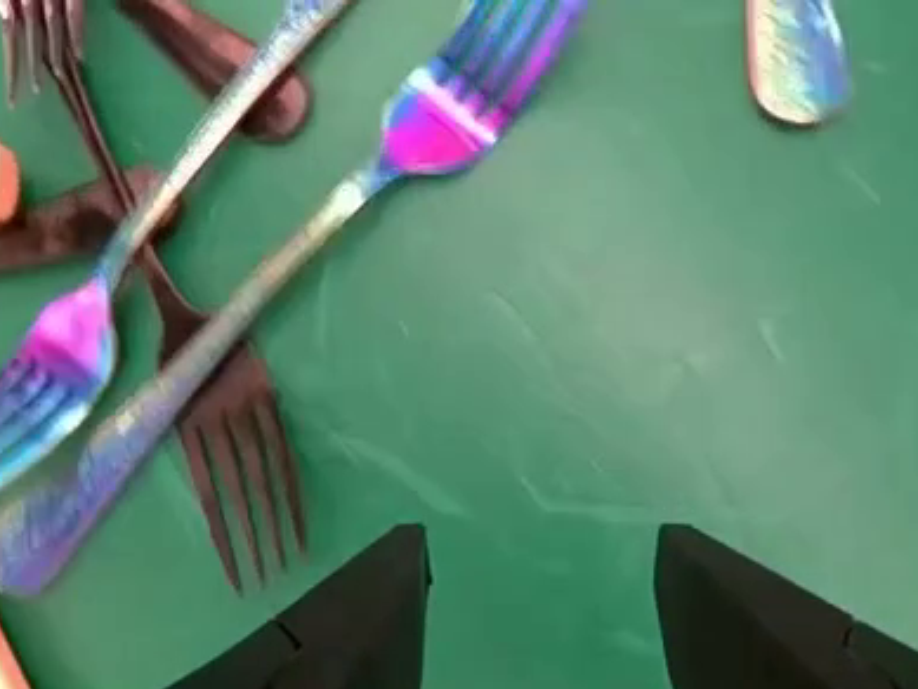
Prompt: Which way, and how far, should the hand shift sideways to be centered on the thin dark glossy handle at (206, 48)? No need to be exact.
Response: 8 cm left.

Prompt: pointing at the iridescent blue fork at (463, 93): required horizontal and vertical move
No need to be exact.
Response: 1 cm left and 7 cm up.

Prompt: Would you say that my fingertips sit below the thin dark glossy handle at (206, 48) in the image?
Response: Yes.

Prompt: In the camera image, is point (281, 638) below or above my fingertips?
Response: Below.

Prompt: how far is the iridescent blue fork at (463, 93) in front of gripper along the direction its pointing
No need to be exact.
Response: ~10 cm.

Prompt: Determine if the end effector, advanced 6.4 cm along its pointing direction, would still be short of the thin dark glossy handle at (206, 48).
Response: Yes.

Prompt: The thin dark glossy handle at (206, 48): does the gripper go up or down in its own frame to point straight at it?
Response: Up.

